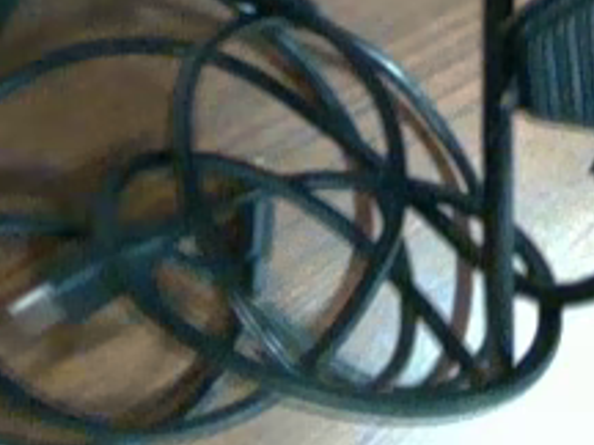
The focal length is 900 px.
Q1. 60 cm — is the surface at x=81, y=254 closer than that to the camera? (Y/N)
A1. Y

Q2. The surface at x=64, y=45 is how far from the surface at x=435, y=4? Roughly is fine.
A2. ~15 cm

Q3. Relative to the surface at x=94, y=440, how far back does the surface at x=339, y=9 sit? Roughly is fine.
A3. The gap is 7 cm.

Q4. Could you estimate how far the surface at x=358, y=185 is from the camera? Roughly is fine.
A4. I'd say 30 cm.

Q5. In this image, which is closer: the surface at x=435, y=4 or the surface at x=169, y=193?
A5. That would be the surface at x=169, y=193.

